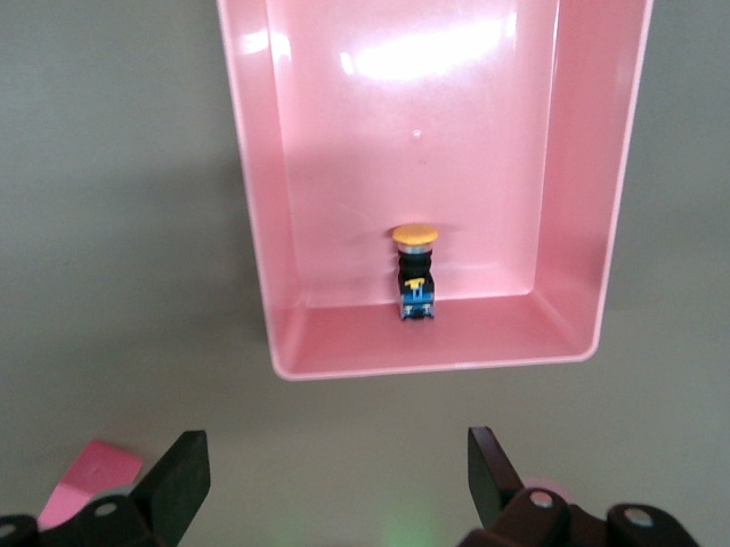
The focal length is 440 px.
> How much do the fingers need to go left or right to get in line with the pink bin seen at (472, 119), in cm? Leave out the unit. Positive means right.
9.8
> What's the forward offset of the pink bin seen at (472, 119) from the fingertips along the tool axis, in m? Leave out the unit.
0.210
